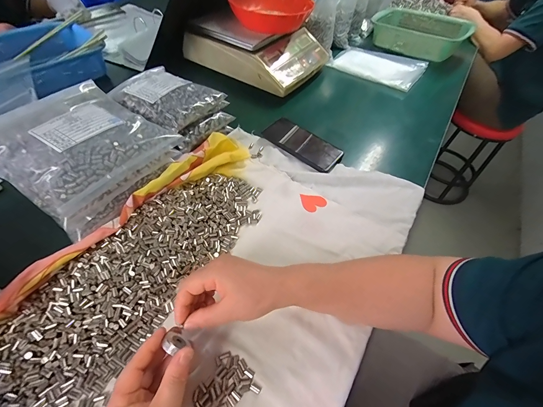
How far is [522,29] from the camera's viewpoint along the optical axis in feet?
2.801

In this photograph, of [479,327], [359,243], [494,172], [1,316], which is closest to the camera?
[479,327]

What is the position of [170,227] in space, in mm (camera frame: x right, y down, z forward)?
(-146, 36, 383)

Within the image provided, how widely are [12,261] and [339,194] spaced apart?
1.890 ft

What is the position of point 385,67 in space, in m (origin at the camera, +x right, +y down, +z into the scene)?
(0.341, -0.406, 0.795)

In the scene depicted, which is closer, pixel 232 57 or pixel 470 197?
pixel 232 57

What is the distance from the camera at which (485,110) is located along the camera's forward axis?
1.121 metres

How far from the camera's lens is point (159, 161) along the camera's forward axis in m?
0.419

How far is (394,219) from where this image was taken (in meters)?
0.449

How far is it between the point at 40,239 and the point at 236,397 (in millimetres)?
445

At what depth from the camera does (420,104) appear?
0.786m

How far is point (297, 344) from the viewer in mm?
315

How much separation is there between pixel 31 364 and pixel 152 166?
0.272 metres

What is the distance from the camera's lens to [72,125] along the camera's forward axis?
0.366 m

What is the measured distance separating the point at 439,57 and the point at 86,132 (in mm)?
989

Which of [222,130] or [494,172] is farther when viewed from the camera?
[494,172]

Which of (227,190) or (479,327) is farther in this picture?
(227,190)

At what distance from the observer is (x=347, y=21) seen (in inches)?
34.12

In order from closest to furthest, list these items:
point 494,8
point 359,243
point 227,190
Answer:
1. point 359,243
2. point 227,190
3. point 494,8

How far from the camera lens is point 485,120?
45.32 inches

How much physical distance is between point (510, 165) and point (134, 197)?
1.650 m

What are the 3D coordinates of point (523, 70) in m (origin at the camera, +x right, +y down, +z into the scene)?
(0.899, -0.471, 0.950)

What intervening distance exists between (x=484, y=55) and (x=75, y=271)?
1.368m
